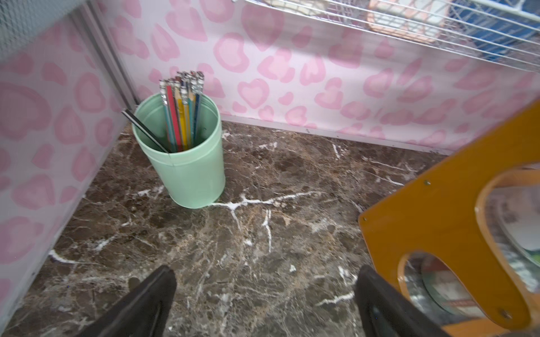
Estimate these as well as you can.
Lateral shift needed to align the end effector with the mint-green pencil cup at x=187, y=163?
9.1 centimeters to the left, roughly.

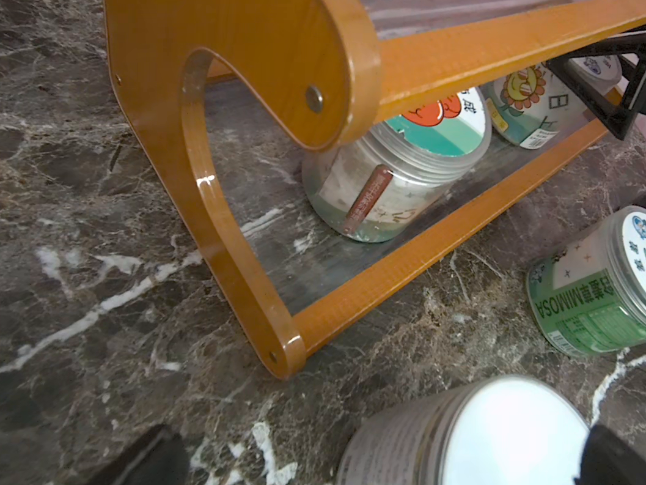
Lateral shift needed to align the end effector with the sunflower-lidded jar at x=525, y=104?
12.6 centimeters to the right, roughly.

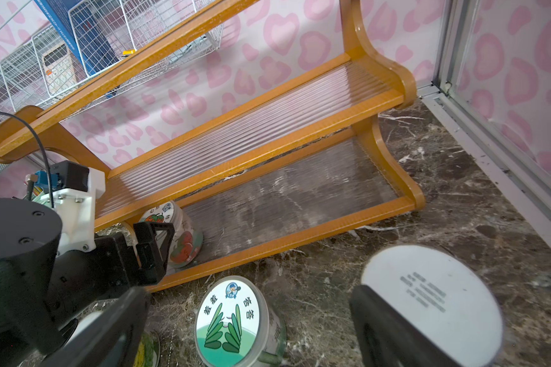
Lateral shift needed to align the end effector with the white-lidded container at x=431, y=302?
14.1 centimeters to the right, roughly.

